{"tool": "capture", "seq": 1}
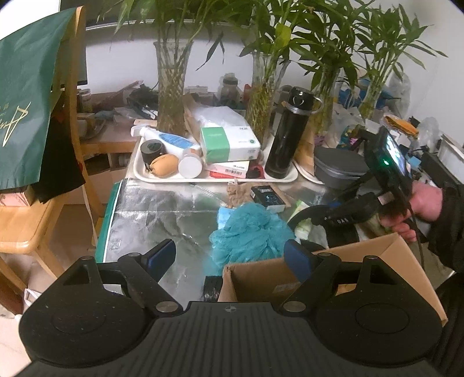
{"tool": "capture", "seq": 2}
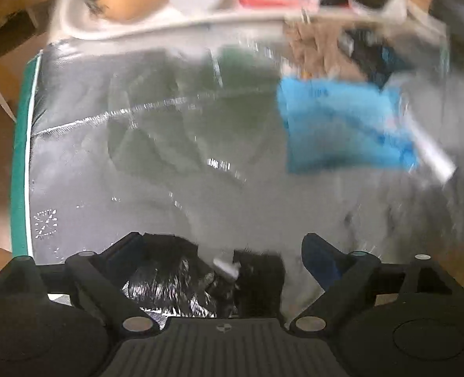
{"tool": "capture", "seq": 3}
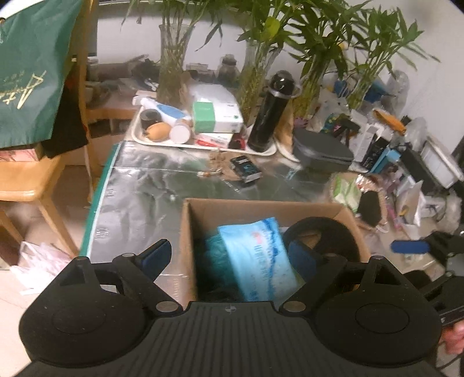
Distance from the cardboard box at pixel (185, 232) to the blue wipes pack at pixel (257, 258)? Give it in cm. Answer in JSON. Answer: {"value_cm": 9.2}
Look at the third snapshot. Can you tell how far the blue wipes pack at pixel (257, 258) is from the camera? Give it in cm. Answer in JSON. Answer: {"value_cm": 24.9}
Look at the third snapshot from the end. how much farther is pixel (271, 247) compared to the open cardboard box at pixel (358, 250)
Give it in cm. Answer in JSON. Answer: {"value_cm": 7.4}
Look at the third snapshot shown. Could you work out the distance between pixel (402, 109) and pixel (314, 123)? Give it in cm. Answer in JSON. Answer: {"value_cm": 93.2}
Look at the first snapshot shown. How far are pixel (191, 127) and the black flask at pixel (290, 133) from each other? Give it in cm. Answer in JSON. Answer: {"value_cm": 24.4}
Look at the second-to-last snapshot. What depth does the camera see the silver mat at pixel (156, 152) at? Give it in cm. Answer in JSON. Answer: {"value_cm": 20.8}
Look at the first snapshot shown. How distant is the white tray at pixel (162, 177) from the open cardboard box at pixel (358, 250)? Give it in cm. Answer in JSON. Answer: {"value_cm": 42.1}
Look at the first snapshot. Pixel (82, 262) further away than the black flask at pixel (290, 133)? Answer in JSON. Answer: {"value": false}
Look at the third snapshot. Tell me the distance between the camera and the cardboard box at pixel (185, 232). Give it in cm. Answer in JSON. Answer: {"value_cm": 22.8}
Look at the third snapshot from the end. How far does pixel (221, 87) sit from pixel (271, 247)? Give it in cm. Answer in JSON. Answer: {"value_cm": 80.1}
